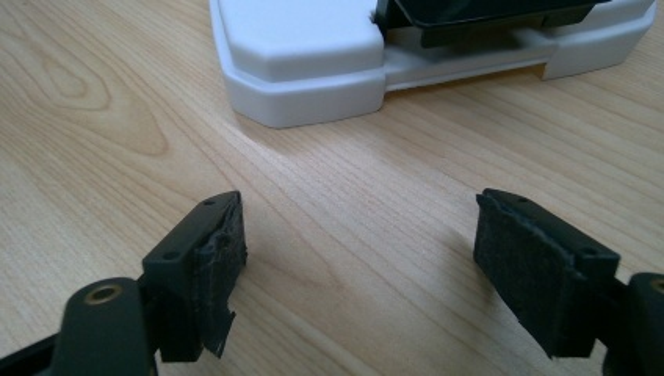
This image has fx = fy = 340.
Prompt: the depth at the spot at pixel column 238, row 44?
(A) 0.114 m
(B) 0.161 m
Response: (A)

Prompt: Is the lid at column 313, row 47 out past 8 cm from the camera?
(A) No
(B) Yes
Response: (B)

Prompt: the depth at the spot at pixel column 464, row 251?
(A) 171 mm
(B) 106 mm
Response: (B)

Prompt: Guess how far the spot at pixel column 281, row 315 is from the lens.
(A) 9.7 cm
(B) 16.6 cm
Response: (A)

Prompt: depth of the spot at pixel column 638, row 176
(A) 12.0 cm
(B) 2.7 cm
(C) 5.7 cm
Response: (A)

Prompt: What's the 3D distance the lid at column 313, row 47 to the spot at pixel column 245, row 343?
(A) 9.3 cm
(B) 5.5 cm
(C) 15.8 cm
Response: (A)

